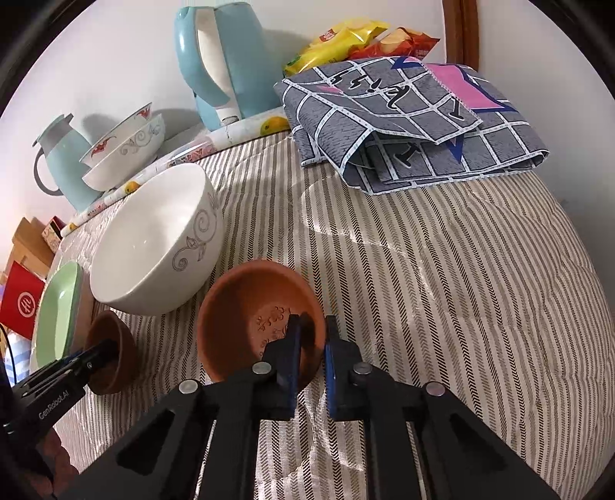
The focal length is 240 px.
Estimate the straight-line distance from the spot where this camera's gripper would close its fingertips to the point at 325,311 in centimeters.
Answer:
1.3

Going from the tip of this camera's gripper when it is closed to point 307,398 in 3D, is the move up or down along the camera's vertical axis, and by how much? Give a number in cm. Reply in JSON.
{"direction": "down", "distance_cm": 3.7}

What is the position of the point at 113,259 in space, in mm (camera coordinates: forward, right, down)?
(144, -164, -2)

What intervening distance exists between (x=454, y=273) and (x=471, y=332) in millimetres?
40

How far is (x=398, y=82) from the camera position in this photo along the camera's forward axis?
18.6 cm

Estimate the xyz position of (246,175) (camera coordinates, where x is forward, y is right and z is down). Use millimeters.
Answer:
(229, -70, -90)

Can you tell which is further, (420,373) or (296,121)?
(296,121)

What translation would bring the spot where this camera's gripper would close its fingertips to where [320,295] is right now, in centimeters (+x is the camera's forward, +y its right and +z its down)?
(1.5, 0.4, -1.6)

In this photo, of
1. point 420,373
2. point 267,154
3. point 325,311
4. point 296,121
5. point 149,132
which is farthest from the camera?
point 149,132

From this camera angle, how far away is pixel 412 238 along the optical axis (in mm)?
152

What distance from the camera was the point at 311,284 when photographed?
149 millimetres

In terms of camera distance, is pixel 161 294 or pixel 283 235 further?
pixel 283 235

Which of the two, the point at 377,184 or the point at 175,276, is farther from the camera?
the point at 377,184

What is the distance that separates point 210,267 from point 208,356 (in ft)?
0.18

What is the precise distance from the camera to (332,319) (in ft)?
0.37

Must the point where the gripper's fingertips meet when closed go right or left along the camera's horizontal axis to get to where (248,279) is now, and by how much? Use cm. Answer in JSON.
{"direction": "left", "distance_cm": 3.6}

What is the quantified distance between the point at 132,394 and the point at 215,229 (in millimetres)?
152

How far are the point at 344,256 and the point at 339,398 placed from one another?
0.10 m

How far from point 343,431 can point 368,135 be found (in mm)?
171

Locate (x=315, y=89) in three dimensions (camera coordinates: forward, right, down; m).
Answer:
(0.183, 0.003, -0.166)

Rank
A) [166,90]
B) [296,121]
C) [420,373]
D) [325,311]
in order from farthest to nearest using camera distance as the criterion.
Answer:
[166,90] → [296,121] → [325,311] → [420,373]

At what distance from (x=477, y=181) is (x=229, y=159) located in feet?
0.89

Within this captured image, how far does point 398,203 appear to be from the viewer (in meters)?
0.17

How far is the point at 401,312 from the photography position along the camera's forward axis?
0.13m

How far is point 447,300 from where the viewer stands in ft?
0.41

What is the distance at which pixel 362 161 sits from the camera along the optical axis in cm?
17.6

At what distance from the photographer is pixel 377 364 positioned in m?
0.12
